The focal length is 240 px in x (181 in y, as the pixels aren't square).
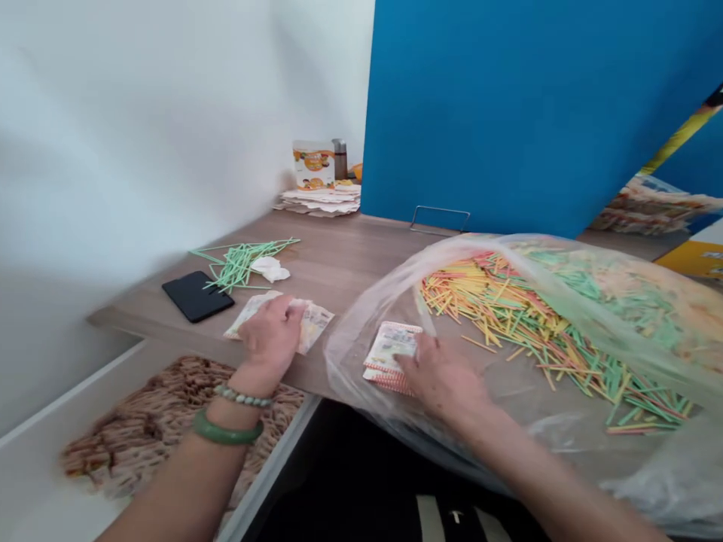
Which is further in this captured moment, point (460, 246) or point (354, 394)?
point (460, 246)

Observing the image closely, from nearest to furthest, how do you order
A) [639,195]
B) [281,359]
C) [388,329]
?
[281,359], [388,329], [639,195]

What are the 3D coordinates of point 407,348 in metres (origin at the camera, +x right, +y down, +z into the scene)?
(0.073, 0.161, 0.368)

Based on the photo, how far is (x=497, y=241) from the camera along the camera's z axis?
0.453 meters

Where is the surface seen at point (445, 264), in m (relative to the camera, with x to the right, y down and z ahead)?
(0.168, -0.018, 0.461)

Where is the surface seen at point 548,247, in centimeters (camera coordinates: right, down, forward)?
(42.0, -7.1, 51.2)

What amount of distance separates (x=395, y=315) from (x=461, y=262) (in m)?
0.210

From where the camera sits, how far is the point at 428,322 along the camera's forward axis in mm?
413

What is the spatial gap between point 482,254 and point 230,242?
2.076 ft

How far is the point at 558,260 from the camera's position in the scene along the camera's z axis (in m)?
0.448

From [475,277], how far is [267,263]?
0.451 metres

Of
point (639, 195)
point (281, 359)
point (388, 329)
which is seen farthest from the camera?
point (639, 195)

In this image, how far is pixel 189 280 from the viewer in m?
0.507

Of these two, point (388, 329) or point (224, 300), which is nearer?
point (388, 329)

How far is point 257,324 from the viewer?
32.0 cm

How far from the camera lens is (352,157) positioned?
3.307 ft

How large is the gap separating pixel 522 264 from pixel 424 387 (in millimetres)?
320

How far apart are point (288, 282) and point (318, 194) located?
469 millimetres

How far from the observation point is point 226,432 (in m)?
0.261

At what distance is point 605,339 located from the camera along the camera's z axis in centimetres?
30.0

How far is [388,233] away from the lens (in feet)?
2.202

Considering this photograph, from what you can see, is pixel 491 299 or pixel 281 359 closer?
pixel 281 359

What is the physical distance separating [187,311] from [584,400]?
2.167 ft
